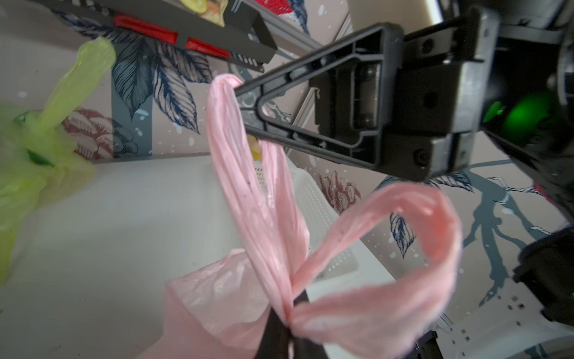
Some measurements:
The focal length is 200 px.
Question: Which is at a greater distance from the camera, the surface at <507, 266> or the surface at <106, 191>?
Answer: the surface at <507, 266>

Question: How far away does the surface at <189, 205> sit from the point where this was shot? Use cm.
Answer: 50.9 centimetres

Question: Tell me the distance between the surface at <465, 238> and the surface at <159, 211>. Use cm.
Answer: 85.2 centimetres

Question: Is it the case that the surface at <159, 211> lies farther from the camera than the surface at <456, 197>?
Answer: no

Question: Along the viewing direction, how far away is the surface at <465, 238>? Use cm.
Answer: 60.9 centimetres

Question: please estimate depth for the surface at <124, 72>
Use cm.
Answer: 45.2 centimetres

